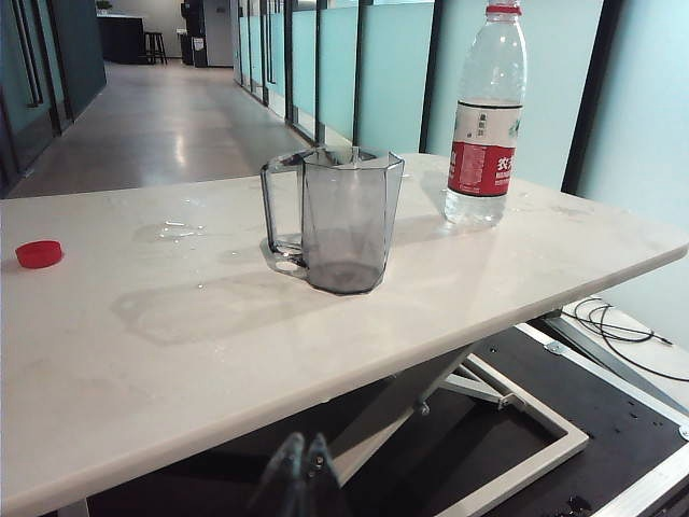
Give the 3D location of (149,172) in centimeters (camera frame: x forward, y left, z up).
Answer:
(337.8, 140.8, 59.9)

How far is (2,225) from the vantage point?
49.9 centimetres

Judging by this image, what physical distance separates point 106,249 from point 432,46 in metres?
2.273

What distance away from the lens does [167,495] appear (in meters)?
0.582

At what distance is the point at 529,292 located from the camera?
1.334ft

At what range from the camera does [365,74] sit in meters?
3.296

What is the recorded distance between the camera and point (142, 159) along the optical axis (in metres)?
3.673

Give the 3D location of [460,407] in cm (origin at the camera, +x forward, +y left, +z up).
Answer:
(73.3, -15.9, -22.1)

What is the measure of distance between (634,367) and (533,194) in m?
1.208

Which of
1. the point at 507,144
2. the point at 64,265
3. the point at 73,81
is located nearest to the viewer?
the point at 64,265

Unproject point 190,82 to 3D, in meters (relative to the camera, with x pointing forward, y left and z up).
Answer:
(6.603, 2.201, 2.387)

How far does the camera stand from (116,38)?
6.446 m

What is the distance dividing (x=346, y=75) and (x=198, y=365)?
3630mm

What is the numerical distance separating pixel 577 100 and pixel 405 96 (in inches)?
55.32

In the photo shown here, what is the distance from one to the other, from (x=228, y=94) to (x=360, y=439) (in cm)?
637.3

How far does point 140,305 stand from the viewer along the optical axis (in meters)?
0.364

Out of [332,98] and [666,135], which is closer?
[666,135]

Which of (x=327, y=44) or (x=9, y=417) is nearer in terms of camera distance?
(x=9, y=417)

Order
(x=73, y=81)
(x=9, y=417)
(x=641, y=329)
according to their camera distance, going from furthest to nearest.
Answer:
(x=73, y=81) > (x=641, y=329) > (x=9, y=417)

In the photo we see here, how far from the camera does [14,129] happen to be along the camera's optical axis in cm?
320.4

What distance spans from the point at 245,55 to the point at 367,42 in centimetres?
360.7

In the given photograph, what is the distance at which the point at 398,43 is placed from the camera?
2.823 metres

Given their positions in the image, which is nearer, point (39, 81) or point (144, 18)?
point (39, 81)
